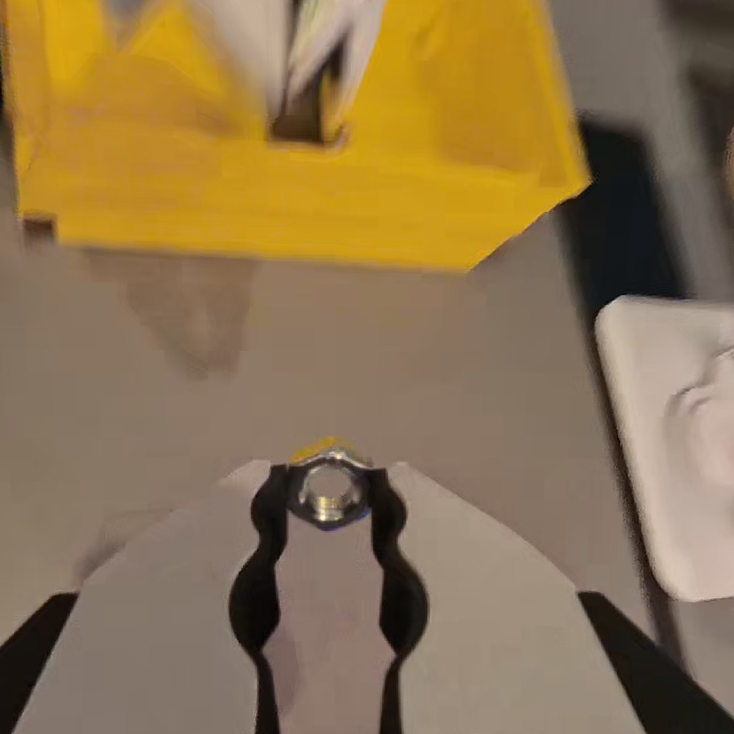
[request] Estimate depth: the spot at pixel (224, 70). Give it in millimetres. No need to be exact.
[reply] 501
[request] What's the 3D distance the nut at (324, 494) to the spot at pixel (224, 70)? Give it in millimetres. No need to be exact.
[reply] 426
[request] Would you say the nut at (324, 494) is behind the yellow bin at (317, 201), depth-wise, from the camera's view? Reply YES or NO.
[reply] NO
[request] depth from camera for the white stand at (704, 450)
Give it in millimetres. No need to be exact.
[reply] 525
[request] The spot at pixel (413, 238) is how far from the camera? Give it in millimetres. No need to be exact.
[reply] 460
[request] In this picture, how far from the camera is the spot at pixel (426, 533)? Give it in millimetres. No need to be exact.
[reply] 104
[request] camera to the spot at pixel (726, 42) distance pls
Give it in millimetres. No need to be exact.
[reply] 2367
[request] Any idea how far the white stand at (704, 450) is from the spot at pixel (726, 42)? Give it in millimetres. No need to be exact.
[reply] 2228
